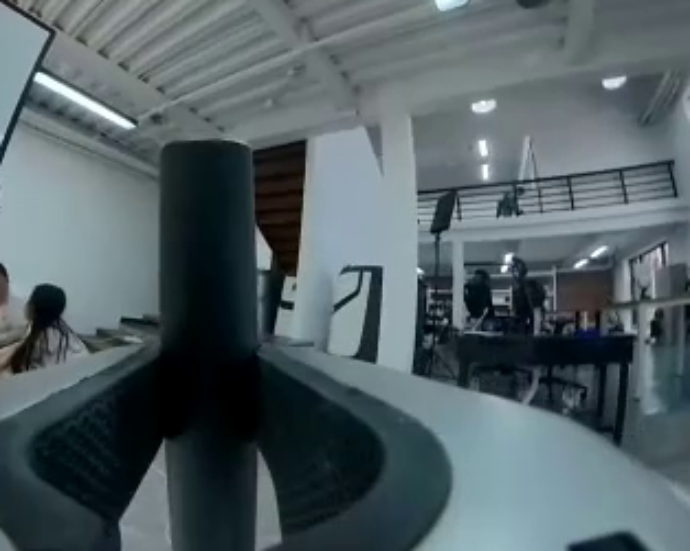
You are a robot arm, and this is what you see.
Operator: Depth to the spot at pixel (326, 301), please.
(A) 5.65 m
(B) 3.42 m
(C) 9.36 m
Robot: (B) 3.42 m
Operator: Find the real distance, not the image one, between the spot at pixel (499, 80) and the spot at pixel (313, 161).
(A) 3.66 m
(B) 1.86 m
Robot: (B) 1.86 m
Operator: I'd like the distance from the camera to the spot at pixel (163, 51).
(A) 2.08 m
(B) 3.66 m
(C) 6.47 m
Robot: (A) 2.08 m
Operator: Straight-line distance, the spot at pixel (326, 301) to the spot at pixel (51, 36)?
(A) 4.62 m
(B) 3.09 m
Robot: (B) 3.09 m
